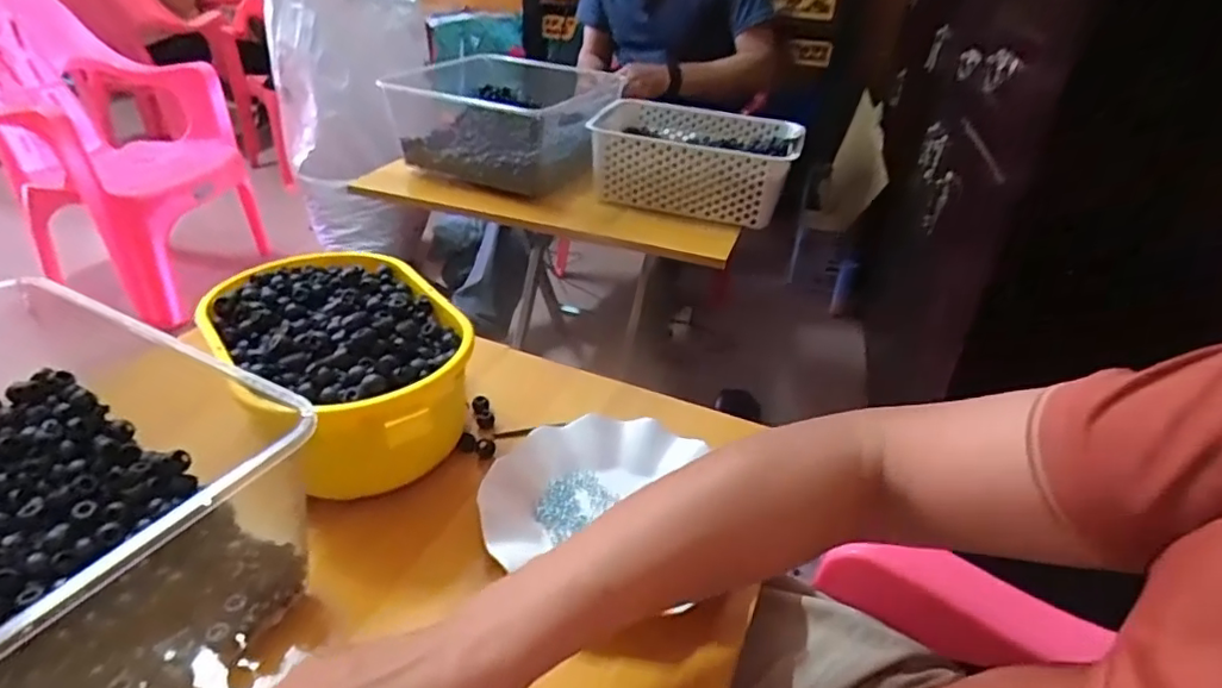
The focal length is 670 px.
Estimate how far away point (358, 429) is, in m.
0.488
